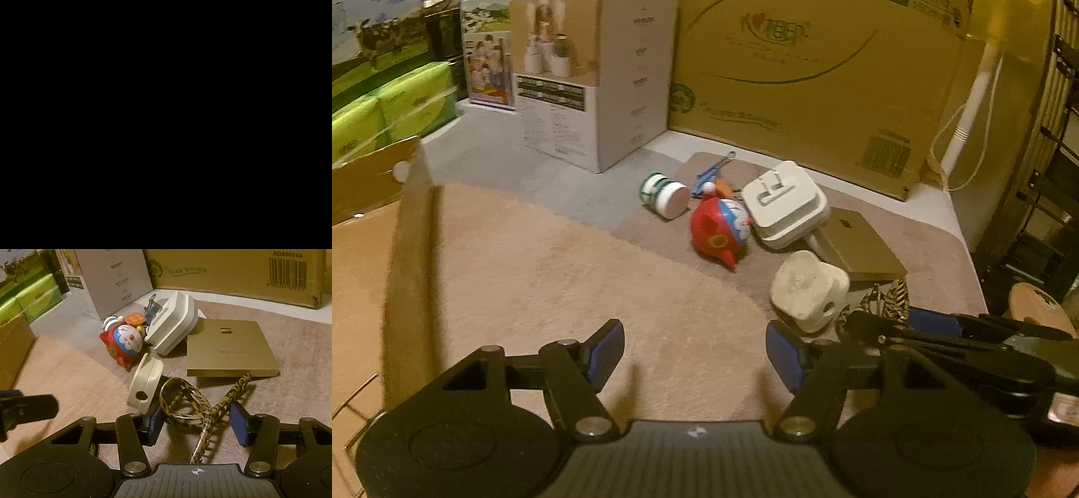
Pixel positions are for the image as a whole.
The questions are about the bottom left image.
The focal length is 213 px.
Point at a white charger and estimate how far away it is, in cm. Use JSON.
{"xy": [171, 326], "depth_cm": 21.7}
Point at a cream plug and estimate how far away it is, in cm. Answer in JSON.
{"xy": [145, 383], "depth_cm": 16.0}
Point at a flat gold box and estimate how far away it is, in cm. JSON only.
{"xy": [232, 352], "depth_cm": 20.4}
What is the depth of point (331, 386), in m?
0.166
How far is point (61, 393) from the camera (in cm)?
22.3
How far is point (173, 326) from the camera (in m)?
0.217
